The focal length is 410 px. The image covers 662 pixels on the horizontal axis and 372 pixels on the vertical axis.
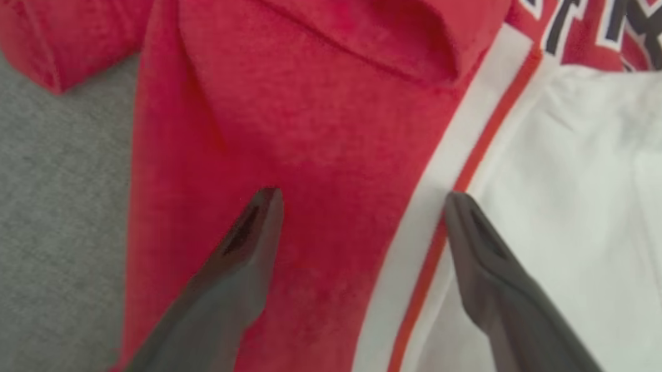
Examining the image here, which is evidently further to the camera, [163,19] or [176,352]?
[163,19]

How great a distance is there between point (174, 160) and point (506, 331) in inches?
3.02

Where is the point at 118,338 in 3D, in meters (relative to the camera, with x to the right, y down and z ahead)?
(-0.050, 0.036, 0.097)

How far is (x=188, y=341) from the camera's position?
0.067 m

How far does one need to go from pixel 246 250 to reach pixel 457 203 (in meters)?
0.049

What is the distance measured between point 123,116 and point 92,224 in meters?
0.026

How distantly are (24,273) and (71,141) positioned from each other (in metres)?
0.031

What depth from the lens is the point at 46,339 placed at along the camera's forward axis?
3.64 inches

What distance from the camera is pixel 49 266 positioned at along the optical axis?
0.299 feet

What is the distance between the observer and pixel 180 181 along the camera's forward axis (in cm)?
9.4

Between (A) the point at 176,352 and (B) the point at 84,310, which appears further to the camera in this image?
(B) the point at 84,310

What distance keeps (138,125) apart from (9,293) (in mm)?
47

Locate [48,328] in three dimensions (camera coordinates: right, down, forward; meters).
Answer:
(-0.064, 0.032, 0.092)

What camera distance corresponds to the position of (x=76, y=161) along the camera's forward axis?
0.296 ft

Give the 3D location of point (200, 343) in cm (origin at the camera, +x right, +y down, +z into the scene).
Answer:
(-2.2, 2.6, 6.8)

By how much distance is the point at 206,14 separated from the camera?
0.292ft

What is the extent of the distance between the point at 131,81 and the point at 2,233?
0.043 metres

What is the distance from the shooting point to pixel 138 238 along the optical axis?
0.308ft

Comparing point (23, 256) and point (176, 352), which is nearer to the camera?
point (176, 352)

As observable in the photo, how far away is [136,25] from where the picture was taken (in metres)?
0.089

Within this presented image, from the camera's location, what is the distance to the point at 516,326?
0.224 feet
